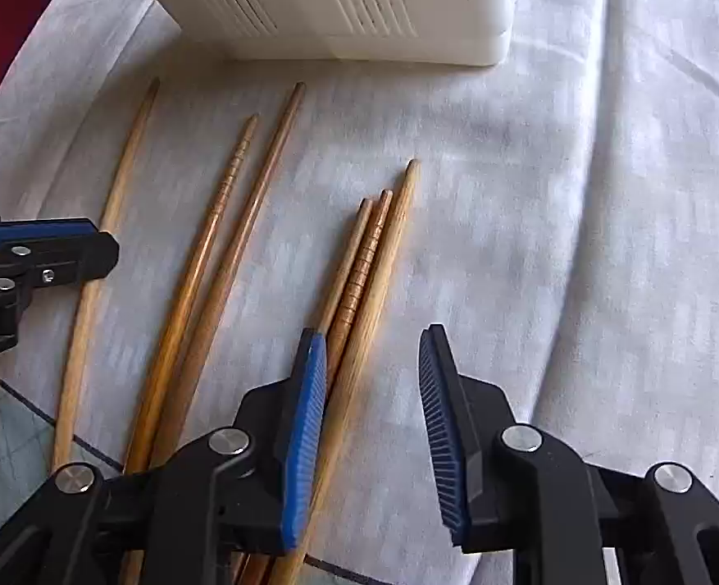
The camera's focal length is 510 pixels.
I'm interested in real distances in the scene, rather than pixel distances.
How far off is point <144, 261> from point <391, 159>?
around 4 in
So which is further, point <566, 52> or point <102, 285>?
point <102, 285>
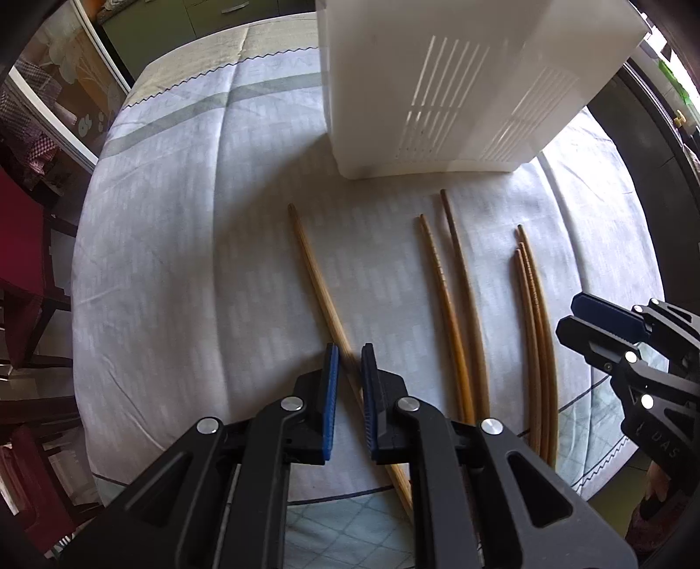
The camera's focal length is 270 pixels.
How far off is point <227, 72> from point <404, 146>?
around 8 in
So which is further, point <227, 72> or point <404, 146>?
point <227, 72>
